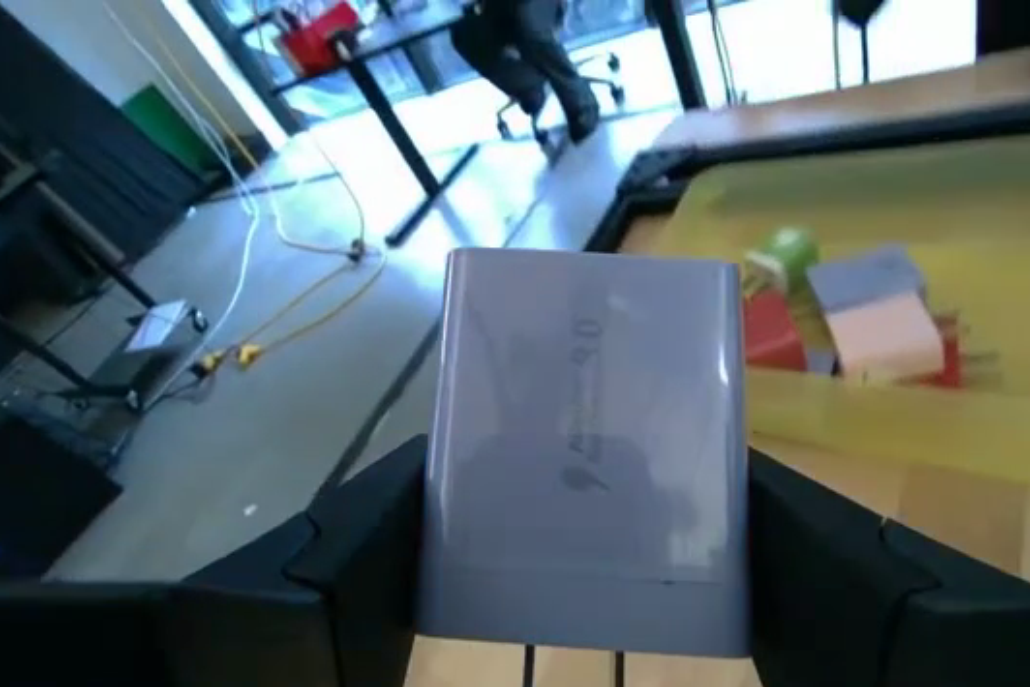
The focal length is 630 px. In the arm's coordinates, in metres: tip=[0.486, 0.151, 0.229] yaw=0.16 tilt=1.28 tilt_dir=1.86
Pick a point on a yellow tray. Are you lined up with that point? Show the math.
Yellow tray: pixel (1001, 209)
Spot straight below the gripper: (568, 463)
Gap right in the picture: about 0.229 m
Gap up in the picture: about 0.275 m
Picture right, in the arm's axes = (cos(yaw), sin(yaw)) = (cos(0.16), sin(0.16)) = (0.987, 0.159)
Picture up, in the arm's axes = (-sin(yaw), cos(yaw)) = (-0.159, 0.987)
Move = gap right * picture right + gap up * picture up = 0.229 * (0.987, 0.159) + 0.275 * (-0.159, 0.987) = (0.182, 0.308) m
Goal = tip + move = (0.486, 0.151) + (0.182, 0.308) = (0.668, 0.459) m
Length of the move = sqrt(0.182^2 + 0.308^2) = 0.358 m
Lined up (within 0.02 m)? 0.358 >= 0.02, so no
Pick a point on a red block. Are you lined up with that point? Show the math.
Red block: pixel (773, 339)
Spot straight below the gripper: (568, 463)
Gap right in the picture: about 0.070 m
Gap up in the picture: about 0.193 m
Picture right, in the arm's axes = (cos(yaw), sin(yaw)) = (cos(0.16), sin(0.16)) = (0.987, 0.159)
Picture up, in the arm's axes = (-sin(yaw), cos(yaw)) = (-0.159, 0.987)
Move = gap right * picture right + gap up * picture up = 0.070 * (0.987, 0.159) + 0.193 * (-0.159, 0.987) = (0.038, 0.202) m
Goal = tip + move = (0.486, 0.151) + (0.038, 0.202) = (0.524, 0.353) m
Length of the move = sqrt(0.038^2 + 0.202^2) = 0.206 m
Lined up (within 0.02 m)? 0.206 >= 0.02, so no
